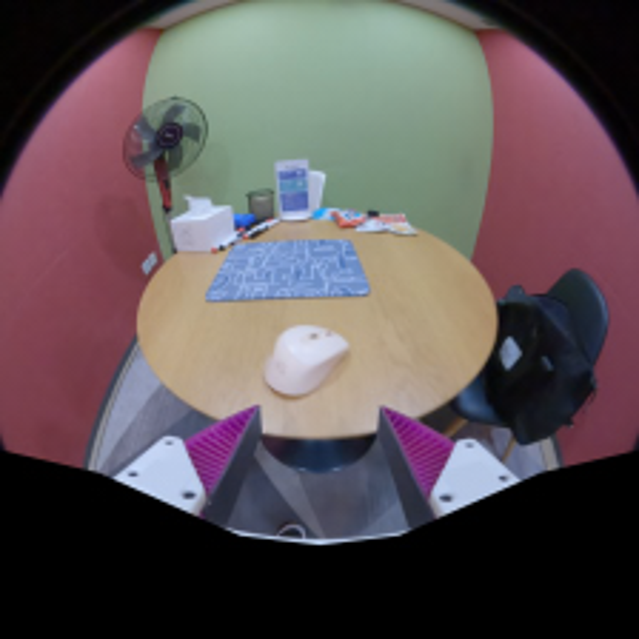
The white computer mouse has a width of 2.7 inches.
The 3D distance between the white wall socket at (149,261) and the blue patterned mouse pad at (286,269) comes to 59.2 inches.
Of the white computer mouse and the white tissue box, the white tissue box is taller.
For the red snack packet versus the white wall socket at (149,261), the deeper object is the white wall socket.
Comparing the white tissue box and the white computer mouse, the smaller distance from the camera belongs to the white computer mouse.
